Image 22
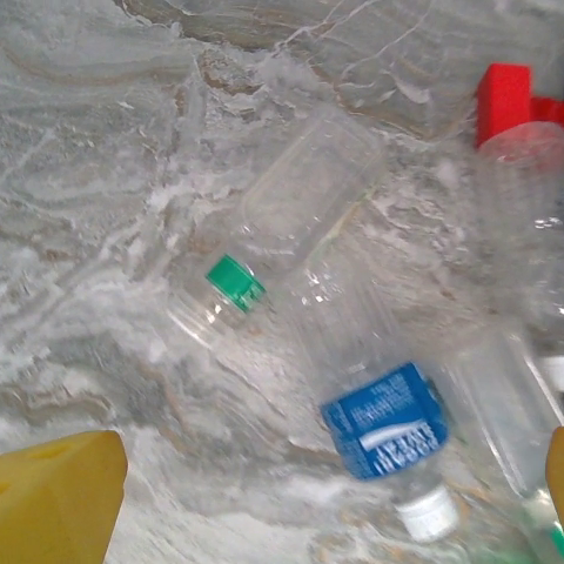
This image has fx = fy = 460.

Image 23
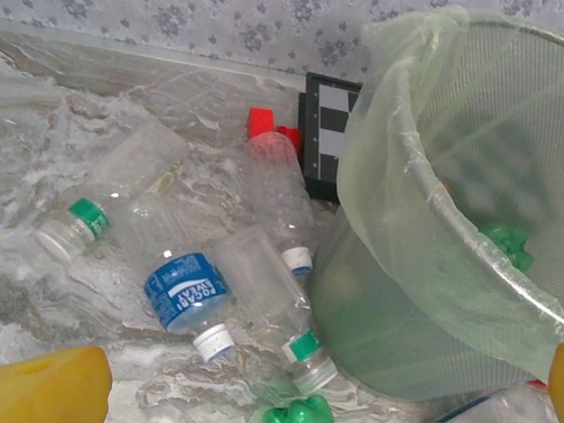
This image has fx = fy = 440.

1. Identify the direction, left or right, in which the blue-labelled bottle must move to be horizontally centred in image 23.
right
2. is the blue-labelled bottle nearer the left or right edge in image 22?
right
